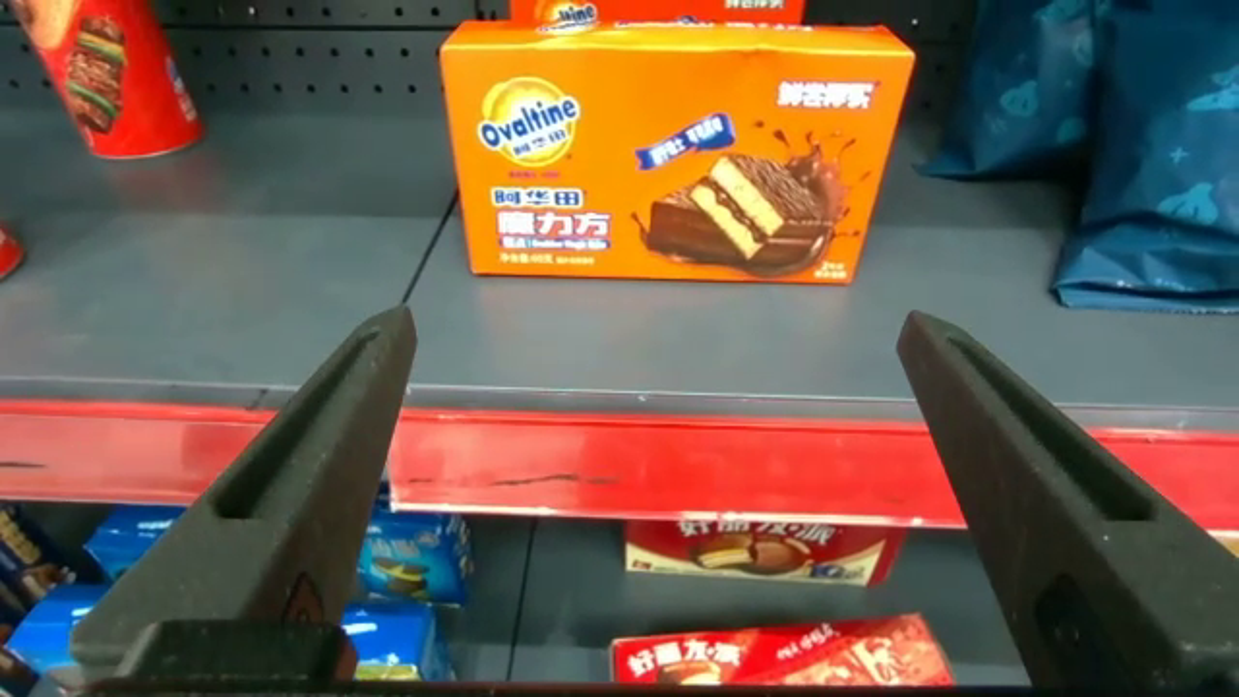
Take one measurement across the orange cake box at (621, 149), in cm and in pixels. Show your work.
Real size: about 18.5 cm
Edge pixels: (453, 145), (885, 156)
Apparent size = sqrt((885 - 453)^2 + (156 - 145)^2) = 432 px
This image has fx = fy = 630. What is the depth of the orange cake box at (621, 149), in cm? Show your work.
Distance = focal length * real size / apparent size = 630 * 18.5 / 432 = 27.0 cm
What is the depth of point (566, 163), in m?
0.274
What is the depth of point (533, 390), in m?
0.238
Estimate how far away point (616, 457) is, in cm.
23.8
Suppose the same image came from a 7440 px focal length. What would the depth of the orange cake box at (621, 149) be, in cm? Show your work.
Distance = focal length * real size / apparent size = 7440 * 18.5 / 432 = 318.6 cm
